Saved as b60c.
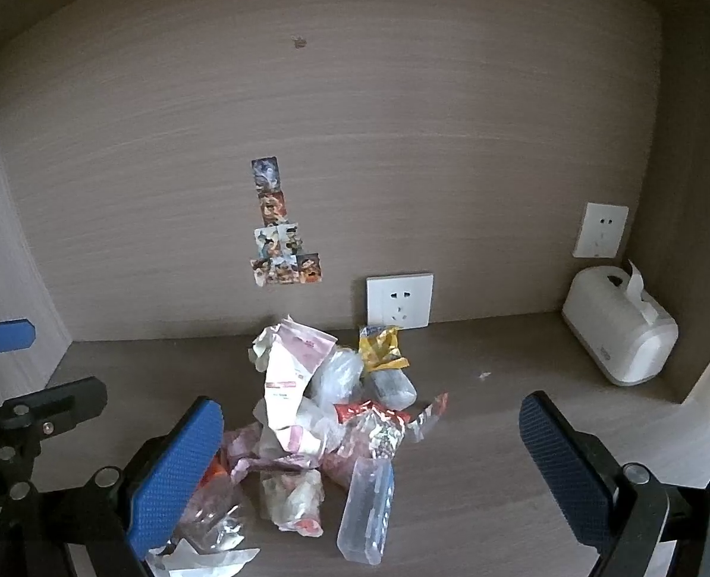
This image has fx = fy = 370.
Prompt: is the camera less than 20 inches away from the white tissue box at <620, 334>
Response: Yes

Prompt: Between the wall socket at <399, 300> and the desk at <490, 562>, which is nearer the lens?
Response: The desk

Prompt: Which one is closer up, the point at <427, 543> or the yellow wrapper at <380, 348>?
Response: The point at <427, 543>

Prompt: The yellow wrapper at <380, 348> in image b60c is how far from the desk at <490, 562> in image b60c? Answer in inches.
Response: 11.1 inches

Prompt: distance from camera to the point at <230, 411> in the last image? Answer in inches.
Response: 15.4 inches

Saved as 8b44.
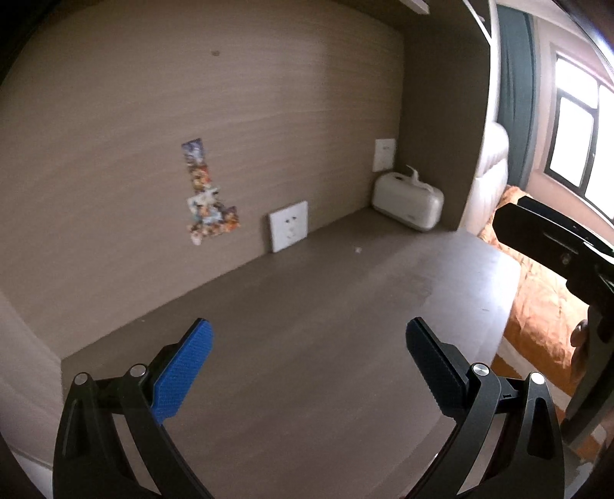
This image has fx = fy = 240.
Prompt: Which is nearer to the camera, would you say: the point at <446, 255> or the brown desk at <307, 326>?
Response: The brown desk at <307, 326>

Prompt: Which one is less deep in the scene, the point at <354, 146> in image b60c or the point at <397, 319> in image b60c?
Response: The point at <354, 146> in image b60c

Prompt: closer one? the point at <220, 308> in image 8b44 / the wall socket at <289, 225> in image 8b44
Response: The point at <220, 308> in image 8b44

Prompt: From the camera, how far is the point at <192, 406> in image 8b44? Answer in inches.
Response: 9.0 inches

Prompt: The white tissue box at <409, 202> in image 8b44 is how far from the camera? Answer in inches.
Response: 19.9 inches

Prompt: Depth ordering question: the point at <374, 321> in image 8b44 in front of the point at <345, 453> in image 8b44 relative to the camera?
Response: No

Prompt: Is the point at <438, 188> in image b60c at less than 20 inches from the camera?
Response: Yes

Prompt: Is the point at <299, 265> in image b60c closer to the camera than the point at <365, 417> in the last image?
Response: No

